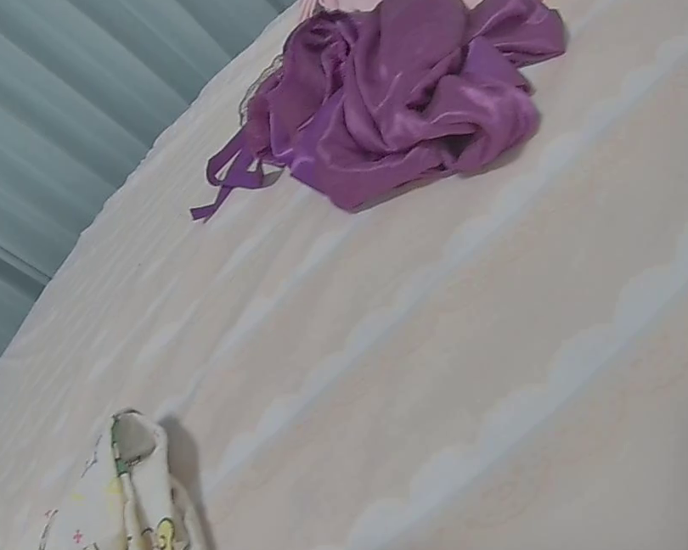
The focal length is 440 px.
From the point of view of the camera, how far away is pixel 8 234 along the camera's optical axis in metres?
1.338

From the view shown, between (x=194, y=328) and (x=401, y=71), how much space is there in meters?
0.207

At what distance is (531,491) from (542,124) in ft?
0.552

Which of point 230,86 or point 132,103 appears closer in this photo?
point 230,86

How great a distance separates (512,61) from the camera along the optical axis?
0.247m

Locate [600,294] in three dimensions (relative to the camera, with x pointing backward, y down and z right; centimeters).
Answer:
(-13.3, 0.3, 8.3)

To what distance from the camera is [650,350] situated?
111mm

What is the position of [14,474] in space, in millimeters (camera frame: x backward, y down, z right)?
(-432, 231, -423)

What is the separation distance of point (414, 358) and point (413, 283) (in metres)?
0.039

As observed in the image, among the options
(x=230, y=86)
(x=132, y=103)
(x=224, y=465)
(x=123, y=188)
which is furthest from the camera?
(x=132, y=103)

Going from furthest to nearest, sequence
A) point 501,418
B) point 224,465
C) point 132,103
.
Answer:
1. point 132,103
2. point 224,465
3. point 501,418

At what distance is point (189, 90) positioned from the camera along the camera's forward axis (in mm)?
1398

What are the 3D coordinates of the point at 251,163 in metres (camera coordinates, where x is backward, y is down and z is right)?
(-0.425, -0.109, -0.087)

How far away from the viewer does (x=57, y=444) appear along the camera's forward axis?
14.40 inches

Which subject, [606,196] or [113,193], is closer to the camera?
[606,196]

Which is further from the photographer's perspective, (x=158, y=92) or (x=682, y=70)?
(x=158, y=92)

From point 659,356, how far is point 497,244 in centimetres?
8.0

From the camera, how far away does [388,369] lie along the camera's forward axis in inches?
6.68

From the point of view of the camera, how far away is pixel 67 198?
138.1 cm

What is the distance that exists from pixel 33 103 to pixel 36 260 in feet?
1.798

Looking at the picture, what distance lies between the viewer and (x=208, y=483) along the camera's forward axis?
193mm

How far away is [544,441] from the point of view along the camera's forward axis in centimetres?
11.4

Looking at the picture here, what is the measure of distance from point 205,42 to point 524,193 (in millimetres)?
1464
